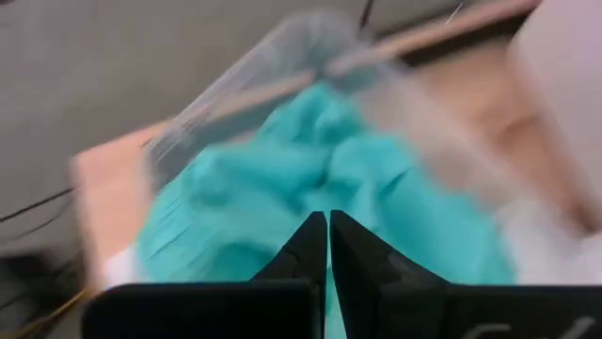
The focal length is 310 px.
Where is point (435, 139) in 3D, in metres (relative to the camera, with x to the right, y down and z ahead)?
(0.144, -0.036, 0.329)

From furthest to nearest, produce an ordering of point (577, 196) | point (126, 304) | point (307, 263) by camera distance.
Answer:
point (577, 196) > point (307, 263) > point (126, 304)

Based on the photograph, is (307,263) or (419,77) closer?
(307,263)

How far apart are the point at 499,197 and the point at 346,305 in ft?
0.981

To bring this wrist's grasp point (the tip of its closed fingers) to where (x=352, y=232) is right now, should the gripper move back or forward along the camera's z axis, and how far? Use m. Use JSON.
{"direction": "back", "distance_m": 0.024}

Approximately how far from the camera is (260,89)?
14.24 inches

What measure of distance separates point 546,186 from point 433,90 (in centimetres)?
15.2

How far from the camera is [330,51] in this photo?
1.184ft

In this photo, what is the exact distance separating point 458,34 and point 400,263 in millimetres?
355

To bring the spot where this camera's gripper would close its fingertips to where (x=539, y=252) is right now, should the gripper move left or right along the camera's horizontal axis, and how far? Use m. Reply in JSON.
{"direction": "right", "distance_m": 0.215}

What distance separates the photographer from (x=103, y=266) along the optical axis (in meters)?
0.354

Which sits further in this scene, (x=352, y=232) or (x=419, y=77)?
(x=419, y=77)

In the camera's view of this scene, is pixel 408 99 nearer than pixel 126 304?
No

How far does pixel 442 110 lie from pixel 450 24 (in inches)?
3.79

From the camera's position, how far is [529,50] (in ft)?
1.047

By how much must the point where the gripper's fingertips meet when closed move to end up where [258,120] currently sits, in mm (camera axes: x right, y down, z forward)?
(-63, -81, 249)

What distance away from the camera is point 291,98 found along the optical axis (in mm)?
357

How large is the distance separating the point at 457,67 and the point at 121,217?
0.426 meters

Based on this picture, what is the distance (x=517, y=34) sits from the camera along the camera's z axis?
1.086ft

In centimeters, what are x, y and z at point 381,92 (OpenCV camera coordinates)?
(8.9, -9.1, 34.5)

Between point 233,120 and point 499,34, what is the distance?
316 millimetres

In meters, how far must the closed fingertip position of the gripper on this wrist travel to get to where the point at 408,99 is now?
0.273

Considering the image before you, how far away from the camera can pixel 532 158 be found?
31.5 centimetres

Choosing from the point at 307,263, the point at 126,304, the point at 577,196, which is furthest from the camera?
the point at 577,196

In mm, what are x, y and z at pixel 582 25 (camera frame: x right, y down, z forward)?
(233, -123, 252)

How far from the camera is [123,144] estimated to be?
0.380 meters

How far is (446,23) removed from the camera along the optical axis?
0.338 meters
